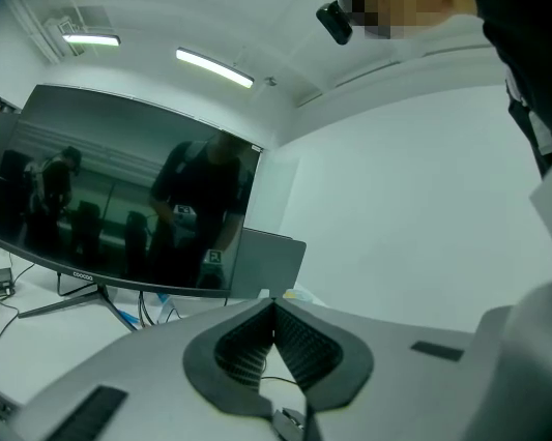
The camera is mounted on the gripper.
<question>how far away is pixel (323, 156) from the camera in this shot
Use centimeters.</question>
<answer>~183.2 centimeters.</answer>
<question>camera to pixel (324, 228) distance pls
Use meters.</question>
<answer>~1.584 meters.</answer>
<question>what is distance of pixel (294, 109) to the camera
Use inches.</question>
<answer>~117.5 inches.</answer>
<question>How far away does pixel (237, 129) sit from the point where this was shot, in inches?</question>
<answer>~100.6 inches.</answer>
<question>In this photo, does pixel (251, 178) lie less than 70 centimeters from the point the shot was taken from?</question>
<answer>Yes.</answer>
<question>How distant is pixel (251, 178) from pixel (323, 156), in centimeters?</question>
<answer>~176.2 centimeters.</answer>
